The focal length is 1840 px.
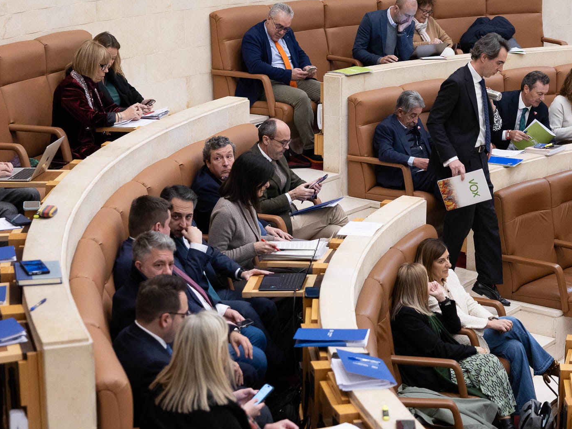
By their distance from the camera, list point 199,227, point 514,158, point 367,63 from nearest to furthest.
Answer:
point 199,227
point 514,158
point 367,63

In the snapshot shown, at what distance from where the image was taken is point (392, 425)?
592 cm

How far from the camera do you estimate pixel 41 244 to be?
22.3 ft

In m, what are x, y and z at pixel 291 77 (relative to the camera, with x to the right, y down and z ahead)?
(0.05, -1.05, 14.12)

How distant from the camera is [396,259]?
30.7 ft

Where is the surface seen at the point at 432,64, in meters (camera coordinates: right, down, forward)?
(1.17, -1.21, 14.77)

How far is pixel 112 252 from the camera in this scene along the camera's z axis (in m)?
7.72

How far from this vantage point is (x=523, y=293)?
1256 cm

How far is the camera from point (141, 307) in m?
6.18

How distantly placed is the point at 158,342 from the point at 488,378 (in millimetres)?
2996

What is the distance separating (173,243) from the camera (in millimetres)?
7173

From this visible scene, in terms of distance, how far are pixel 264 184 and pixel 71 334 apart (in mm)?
4238

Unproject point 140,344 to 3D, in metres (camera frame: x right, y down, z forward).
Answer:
(-0.49, 0.43, 6.16)

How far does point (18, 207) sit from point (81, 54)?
6.36 feet

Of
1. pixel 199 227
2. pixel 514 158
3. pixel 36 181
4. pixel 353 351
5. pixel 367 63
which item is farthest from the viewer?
pixel 367 63

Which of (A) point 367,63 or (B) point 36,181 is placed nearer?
(B) point 36,181

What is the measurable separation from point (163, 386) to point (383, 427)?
75 centimetres

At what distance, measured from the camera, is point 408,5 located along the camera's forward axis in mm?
15130

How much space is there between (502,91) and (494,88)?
0.65 feet

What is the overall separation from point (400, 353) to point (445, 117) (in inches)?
109

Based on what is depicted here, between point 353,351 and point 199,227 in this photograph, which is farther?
point 199,227

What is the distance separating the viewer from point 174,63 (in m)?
14.7

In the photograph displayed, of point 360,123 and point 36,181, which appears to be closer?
point 36,181
